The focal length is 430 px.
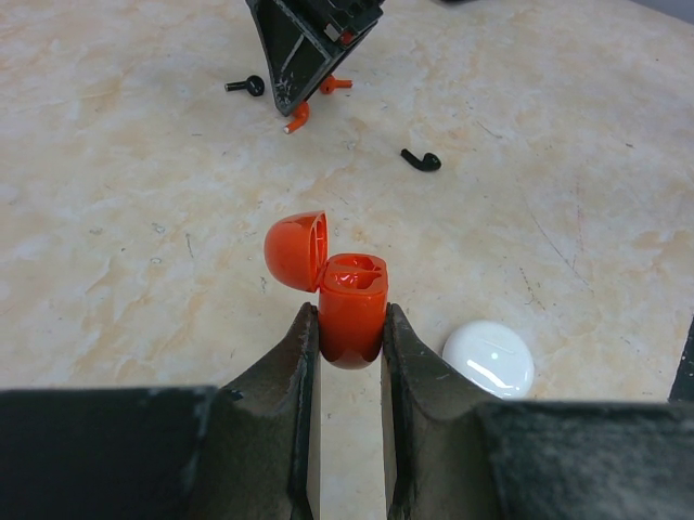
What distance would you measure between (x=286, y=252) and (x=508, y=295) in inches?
7.63

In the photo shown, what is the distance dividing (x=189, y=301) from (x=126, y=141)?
15.0cm

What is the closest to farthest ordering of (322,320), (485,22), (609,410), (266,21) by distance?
(609,410)
(322,320)
(266,21)
(485,22)

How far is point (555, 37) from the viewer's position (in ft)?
1.500

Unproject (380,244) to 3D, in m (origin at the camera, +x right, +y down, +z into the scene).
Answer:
(0.018, -0.011, 0.283)

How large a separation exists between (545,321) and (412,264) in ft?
0.295

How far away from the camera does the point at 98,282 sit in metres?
0.250

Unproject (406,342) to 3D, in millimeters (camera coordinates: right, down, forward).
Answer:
(13, 20, 103)

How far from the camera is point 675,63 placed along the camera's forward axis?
17.69 inches

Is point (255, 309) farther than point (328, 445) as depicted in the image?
Yes

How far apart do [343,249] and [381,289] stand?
0.161 metres

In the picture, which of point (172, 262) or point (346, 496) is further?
point (172, 262)

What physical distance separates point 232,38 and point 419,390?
0.420m

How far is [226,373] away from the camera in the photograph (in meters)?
0.228

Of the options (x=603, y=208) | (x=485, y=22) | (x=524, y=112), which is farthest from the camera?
(x=485, y=22)

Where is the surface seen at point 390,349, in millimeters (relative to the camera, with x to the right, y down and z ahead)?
(10, 22, 105)

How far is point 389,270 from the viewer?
273 millimetres

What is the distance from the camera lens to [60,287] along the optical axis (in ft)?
0.806

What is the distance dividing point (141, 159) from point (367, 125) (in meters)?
0.175

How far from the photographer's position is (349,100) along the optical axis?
36.4cm

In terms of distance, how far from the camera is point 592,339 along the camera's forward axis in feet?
0.850

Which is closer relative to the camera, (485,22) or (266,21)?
(266,21)

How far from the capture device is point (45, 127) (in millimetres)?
315
